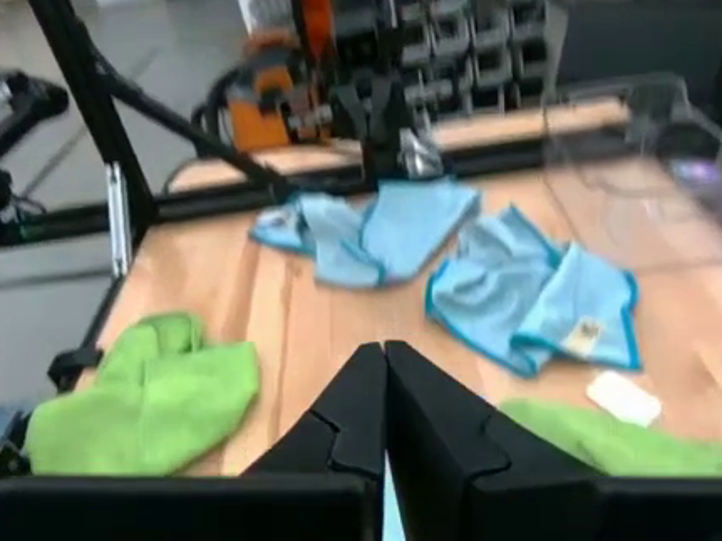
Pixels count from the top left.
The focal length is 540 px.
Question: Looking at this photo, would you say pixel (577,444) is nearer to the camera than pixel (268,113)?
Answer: Yes

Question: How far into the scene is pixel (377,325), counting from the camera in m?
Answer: 0.572

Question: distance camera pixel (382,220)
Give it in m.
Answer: 0.692

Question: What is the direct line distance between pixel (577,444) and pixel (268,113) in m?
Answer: 2.158

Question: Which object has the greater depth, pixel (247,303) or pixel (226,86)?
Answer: pixel (226,86)

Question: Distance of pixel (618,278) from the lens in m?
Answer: 0.559

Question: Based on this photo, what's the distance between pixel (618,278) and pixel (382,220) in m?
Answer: 0.276

